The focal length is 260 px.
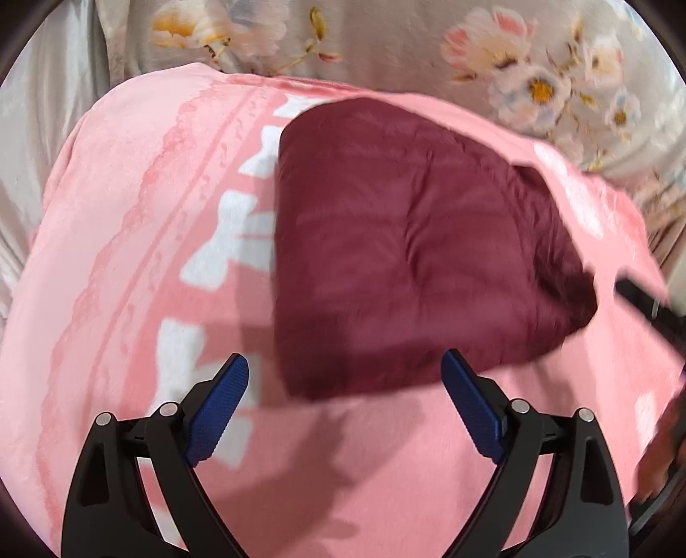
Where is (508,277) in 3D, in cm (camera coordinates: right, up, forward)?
(10.7, 0.1, 14.6)

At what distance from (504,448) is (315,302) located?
4.40 inches

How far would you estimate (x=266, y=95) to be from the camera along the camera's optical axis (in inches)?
14.29

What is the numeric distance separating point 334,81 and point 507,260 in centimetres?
47.7

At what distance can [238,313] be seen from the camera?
0.189 metres

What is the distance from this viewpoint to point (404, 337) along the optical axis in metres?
0.134

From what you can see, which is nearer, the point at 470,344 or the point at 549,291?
the point at 470,344

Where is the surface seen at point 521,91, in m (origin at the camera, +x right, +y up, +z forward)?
(0.381, 0.401, 0.357)

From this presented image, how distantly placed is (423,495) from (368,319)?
0.435 feet

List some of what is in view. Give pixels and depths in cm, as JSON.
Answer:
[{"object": "folded jacket", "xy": [398, 249], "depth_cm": 14.9}]

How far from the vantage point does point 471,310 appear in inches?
5.34

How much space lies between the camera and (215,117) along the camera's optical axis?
0.294 m

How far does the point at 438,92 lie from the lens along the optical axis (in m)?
0.417

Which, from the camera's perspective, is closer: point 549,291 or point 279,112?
point 549,291

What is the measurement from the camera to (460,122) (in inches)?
15.66

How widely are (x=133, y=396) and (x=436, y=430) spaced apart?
0.731 feet

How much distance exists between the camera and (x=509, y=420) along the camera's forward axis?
0.062 metres

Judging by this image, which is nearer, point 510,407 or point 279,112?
point 510,407
